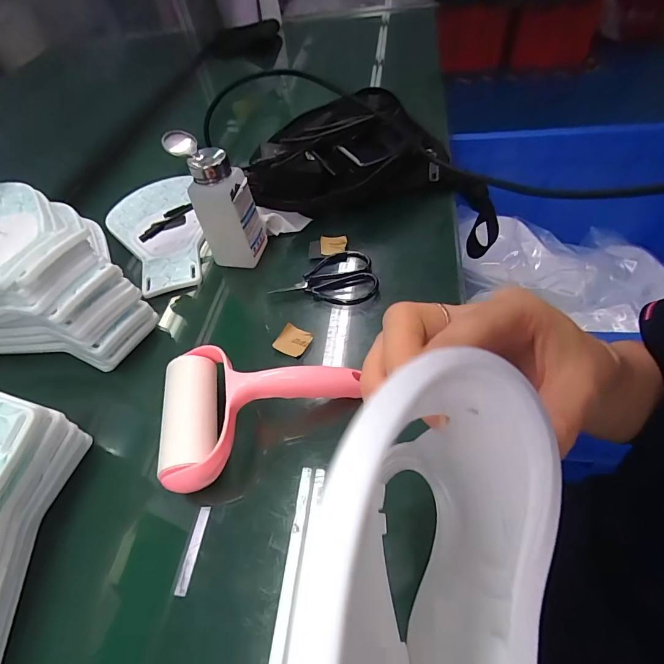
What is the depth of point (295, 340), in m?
0.386
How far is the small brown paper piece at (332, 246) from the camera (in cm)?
47.7
